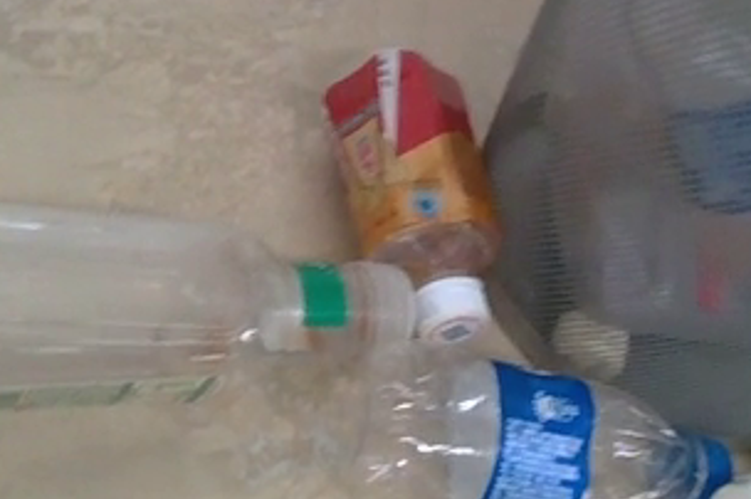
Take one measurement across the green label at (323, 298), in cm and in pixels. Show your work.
Physical size ≈ 2.3 cm
Edge pixels: (319, 265), (327, 326)
Size in pixels = √((327 − 319)² + (326 − 265)²) = 62 px
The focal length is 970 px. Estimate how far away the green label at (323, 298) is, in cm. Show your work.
Distance = focal length × physical size / size in pixels = 970 × 2.3 / 62 = 36.0 cm
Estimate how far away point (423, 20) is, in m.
0.558
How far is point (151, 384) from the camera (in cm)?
31.5
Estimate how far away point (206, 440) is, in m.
0.350
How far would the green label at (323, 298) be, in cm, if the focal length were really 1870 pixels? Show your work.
Distance = focal length × physical size / size in pixels = 1870 × 2.3 / 62 = 69.4 cm
